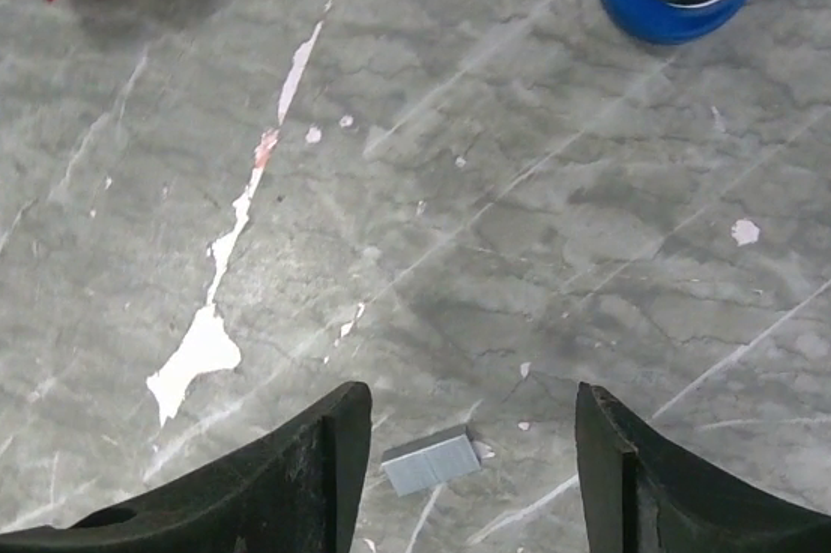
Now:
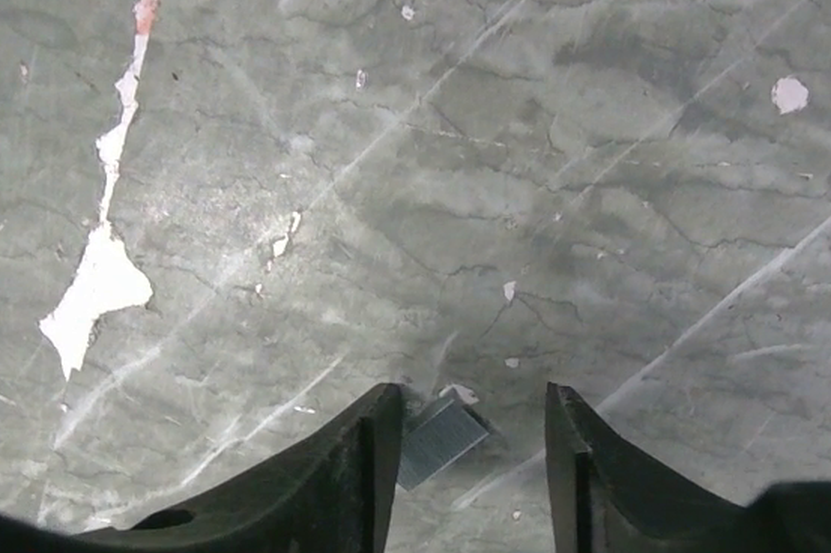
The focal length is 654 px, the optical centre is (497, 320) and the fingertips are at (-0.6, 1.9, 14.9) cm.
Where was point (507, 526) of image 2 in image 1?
out of view
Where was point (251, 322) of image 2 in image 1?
[317, 386]
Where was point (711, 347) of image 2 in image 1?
[682, 419]
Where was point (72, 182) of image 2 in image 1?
[189, 273]
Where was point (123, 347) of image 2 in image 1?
[211, 402]
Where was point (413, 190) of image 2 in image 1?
[455, 290]
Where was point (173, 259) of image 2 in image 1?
[260, 334]
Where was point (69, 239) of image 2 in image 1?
[180, 316]
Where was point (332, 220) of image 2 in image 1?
[390, 310]
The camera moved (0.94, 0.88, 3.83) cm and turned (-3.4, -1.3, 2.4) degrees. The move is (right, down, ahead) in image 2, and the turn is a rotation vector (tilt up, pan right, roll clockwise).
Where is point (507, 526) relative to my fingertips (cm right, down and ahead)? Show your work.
Same point in image 1: out of view, so can't triangulate
Depth ≈ 16.9 cm
Right of the camera = (x − centre x) × depth ÷ focal length = (507 − 497) × 16.9 ÷ 654 = 0.3 cm
Down from the camera = (y − centre y) × depth ÷ focal length = (526 − 320) × 16.9 ÷ 654 = 5.3 cm
From the fingertips = (right, down, depth) − fingertips = (0.3, 5.3, 16.9) − (-0.6, 1.9, 14.9) = (0.9, 3.4, 2.0) cm
If I closed now, would that point be between the fingertips? no
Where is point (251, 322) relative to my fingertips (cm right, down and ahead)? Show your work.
Same point in image 1: (317, 386)
Lens distortion: small
Without the rotation = (317, 386) rotated by (3.4, 1.3, -2.4) degrees = (336, 354)
Parallax in x = 336 − 251 = 85 px
Pixels from centre = 336 − 497 = -161 px
Depth = (focal length × move right − pixels from centre × move ahead) ÷ parallax = (654 × 0.94 − (-161) × 3.83) ÷ 85 = (614.76 − (-616.63)) ÷ 85 = 1231.39 ÷ 85 = 14.5 cm
Right of the camera = (x − centre x) × depth ÷ focal length = (251 − 497) × 14.5 ÷ 654 = -5.5 cm
Down from the camera = (y − centre y) × depth ÷ focal length = (322 − 320) × 14.5 ÷ 654 = 0.0 cm
From the fingertips = (right, down, depth) − fingertips = (-5.5, 0.0, 14.5) − (-0.6, 1.9, 14.9) = (-4.9, -1.9, -0.4) cm
If I closed now, would that point be between the fingertips? maybe
